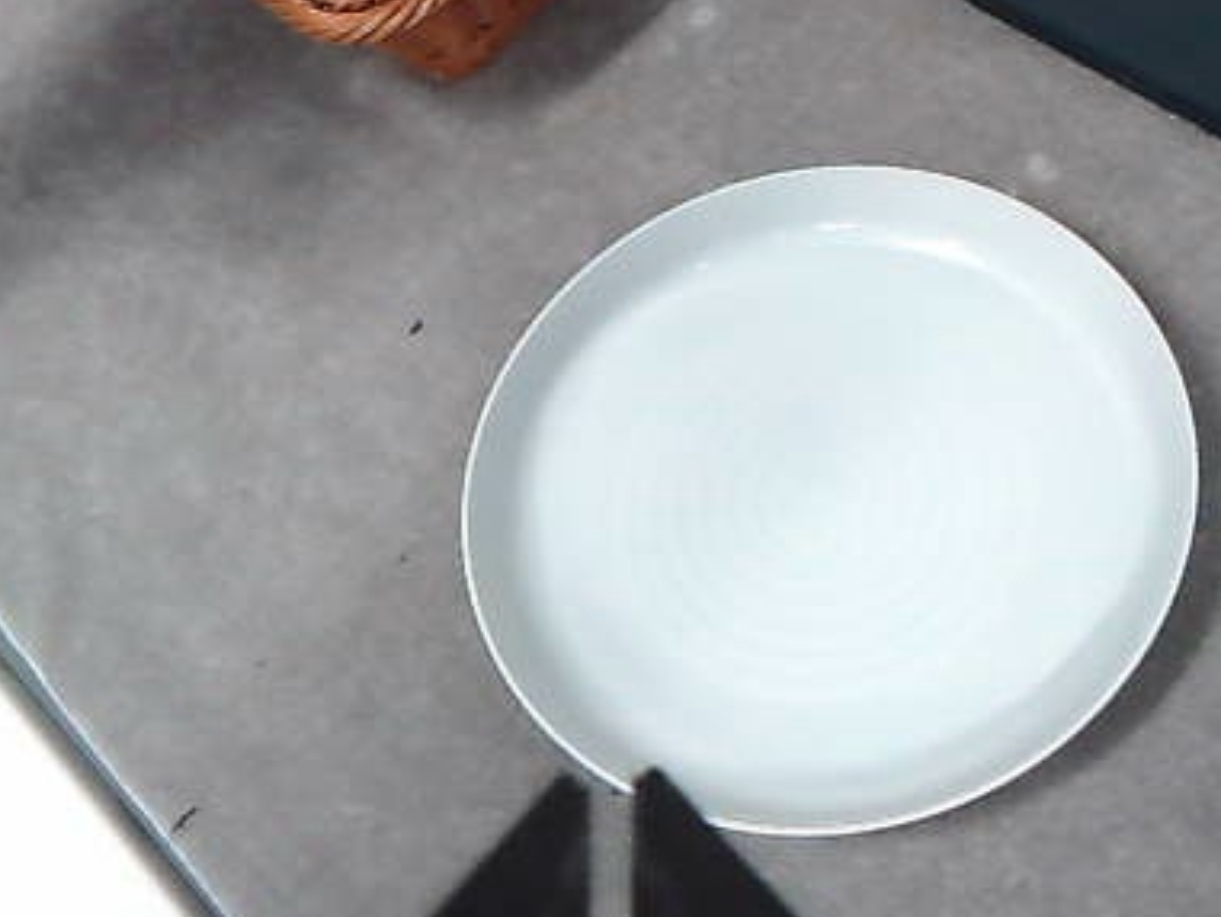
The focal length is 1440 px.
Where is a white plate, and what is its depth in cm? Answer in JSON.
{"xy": [831, 469], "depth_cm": 38.1}
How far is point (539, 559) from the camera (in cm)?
39.1
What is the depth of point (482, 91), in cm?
48.1
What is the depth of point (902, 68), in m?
0.434
